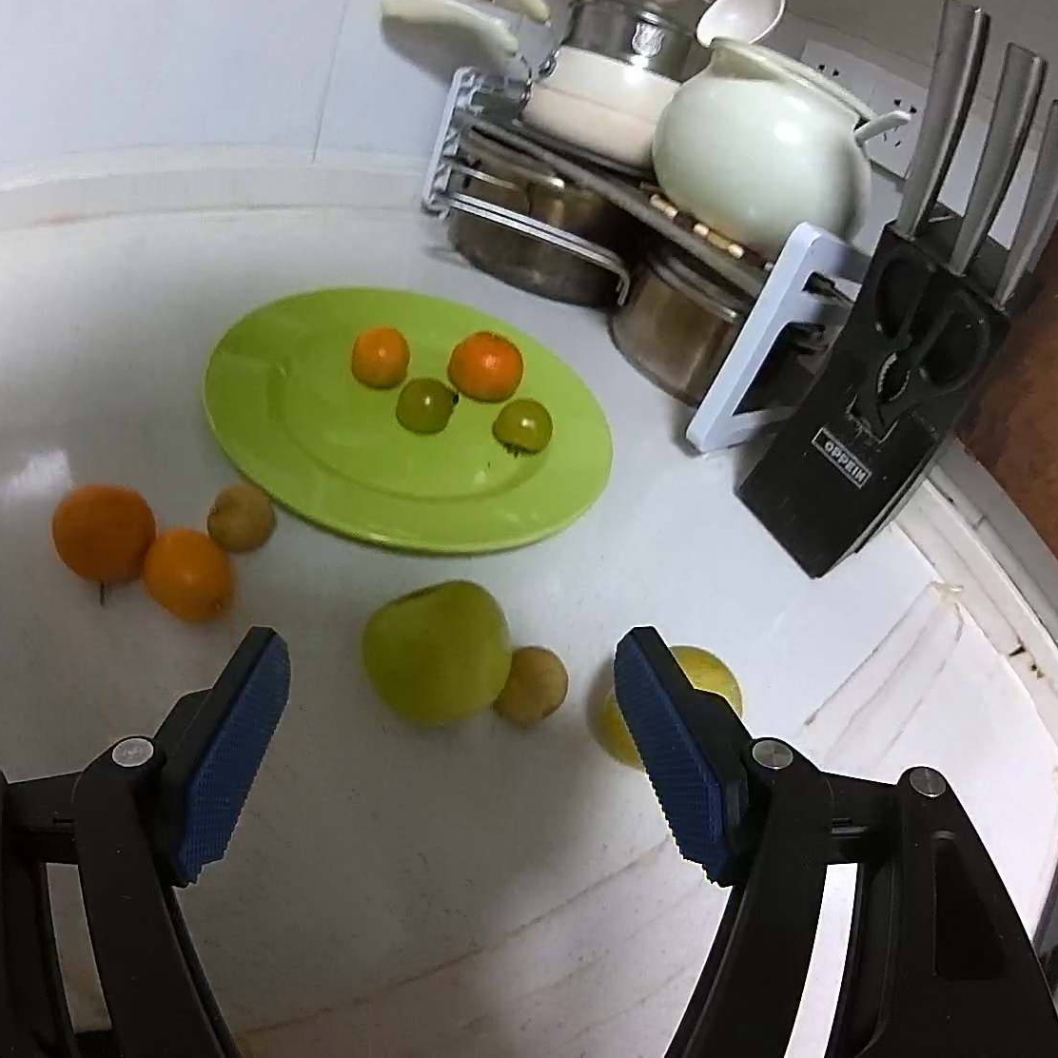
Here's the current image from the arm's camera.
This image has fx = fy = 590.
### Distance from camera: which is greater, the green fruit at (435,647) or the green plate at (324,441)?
The green plate

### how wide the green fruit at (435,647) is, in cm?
4.7 cm

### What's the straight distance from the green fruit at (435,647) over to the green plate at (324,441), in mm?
142 mm

